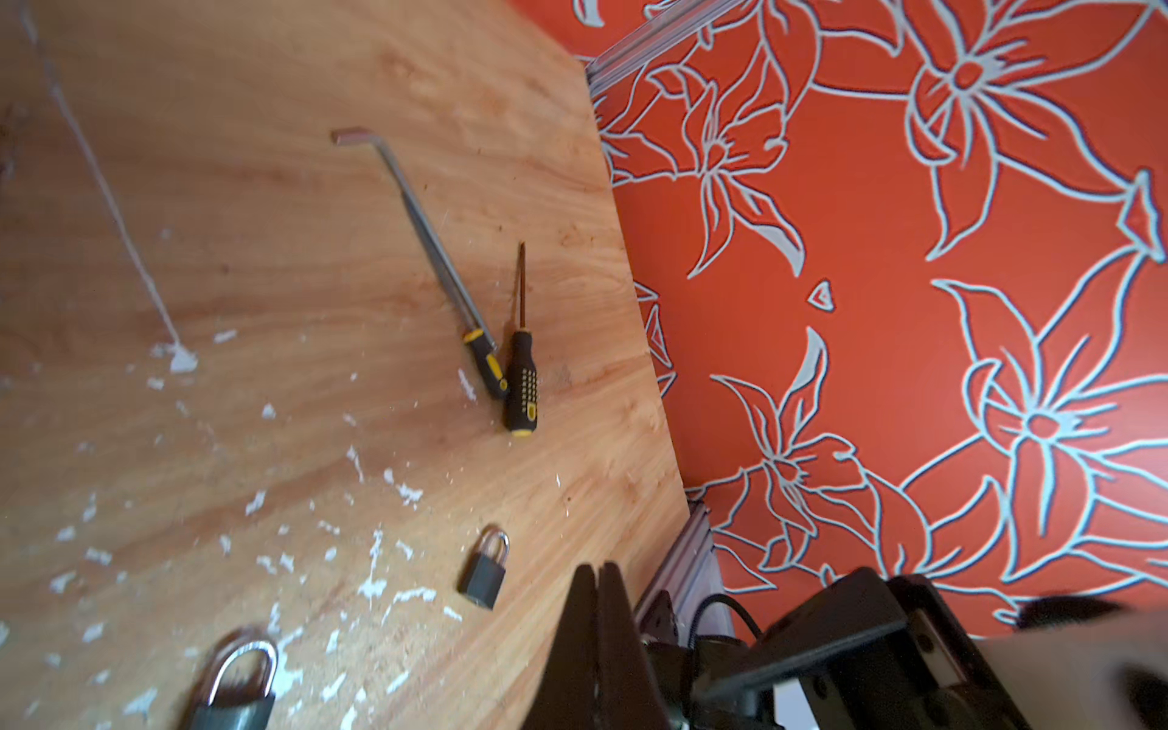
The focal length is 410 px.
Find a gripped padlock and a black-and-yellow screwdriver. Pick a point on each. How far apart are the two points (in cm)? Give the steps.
Gripped padlock: pixel (253, 698), depth ~ 19.7 cm
Black-and-yellow screwdriver: pixel (521, 412), depth ~ 36.0 cm
Gap across the image ~ 14.6 cm
Depth gap = 36.0 - 19.7 = 16.3 cm
Distance = sqrt(gap across the image**2 + depth gap**2) = sqrt(14.6**2 + 16.3**2) = 21.9 cm
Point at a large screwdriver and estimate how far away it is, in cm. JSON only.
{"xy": [476, 338], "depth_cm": 35.2}
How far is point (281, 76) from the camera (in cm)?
26.8
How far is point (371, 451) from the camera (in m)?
0.272
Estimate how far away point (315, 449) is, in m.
0.245
